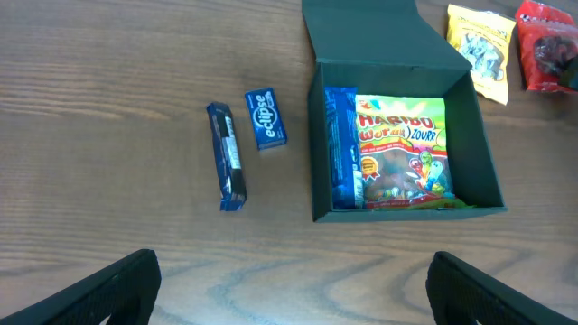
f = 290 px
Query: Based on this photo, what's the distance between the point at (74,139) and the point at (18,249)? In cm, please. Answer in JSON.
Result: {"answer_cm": 13.7}
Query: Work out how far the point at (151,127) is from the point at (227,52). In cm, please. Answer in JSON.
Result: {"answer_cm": 15.4}
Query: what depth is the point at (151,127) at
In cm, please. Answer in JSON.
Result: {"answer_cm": 38.2}
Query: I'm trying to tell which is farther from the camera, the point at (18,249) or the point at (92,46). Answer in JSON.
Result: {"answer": "point at (92,46)"}
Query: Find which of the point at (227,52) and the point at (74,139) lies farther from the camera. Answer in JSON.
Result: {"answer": "point at (227,52)"}
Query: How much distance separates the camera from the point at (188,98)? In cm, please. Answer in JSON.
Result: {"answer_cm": 40.1}
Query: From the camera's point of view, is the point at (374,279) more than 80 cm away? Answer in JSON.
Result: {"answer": false}
